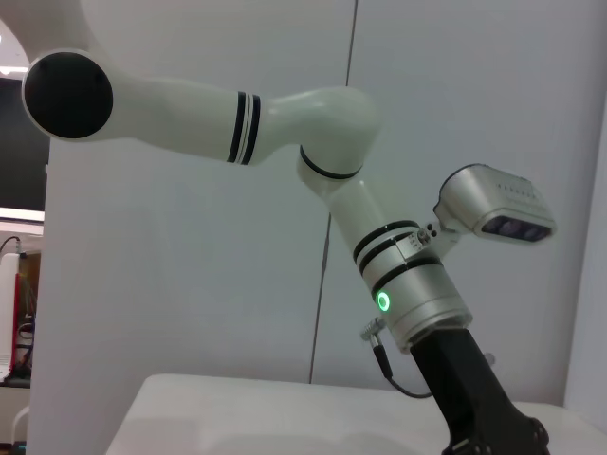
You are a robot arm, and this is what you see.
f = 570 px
sensor-to-point (440, 172) distance: 0.804 meters.
depth of point (60, 196): 0.768 meters.
estimated depth of point (524, 259): 0.827 meters.
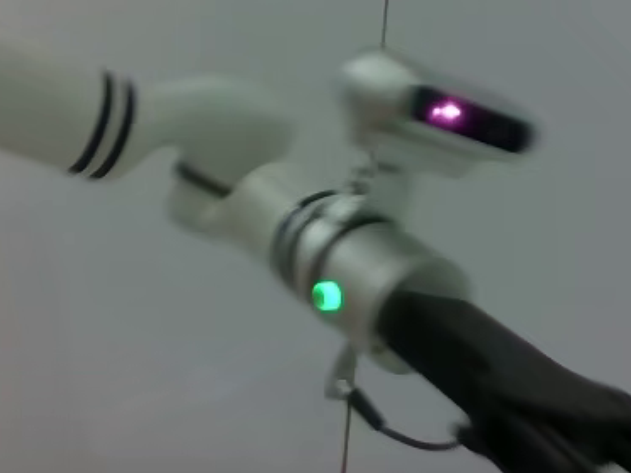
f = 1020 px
sensor-to-point (426, 190) distance: 0.792 meters.
depth of point (516, 285): 0.806 meters.
estimated depth of point (491, 282): 0.804 meters.
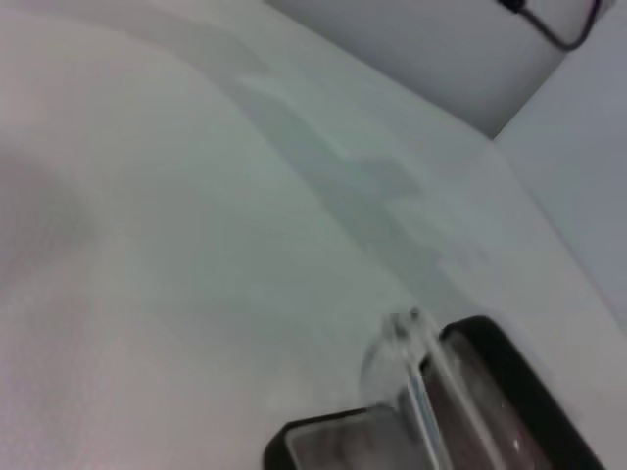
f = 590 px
sensor-to-point (121, 397) distance: 0.211 meters.
depth of point (250, 355): 0.262 meters.
estimated depth of point (238, 125): 0.407 meters.
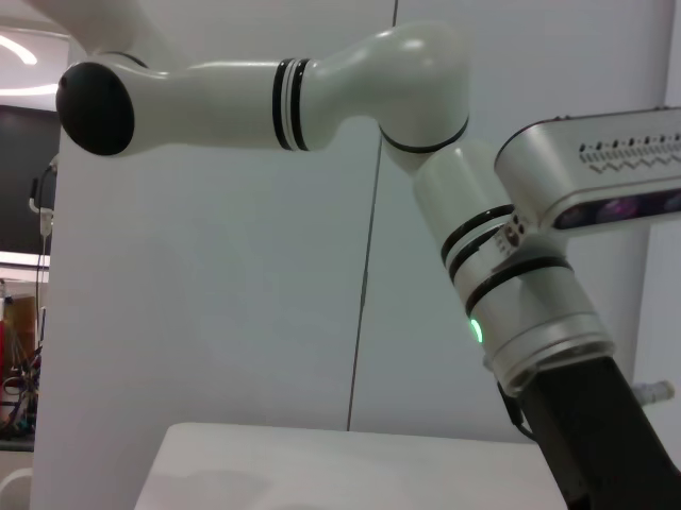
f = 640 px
sensor-to-point (264, 253) distance: 0.802 meters.
depth of point (241, 191): 0.792 meters.
estimated depth of point (658, 24): 0.840 meters.
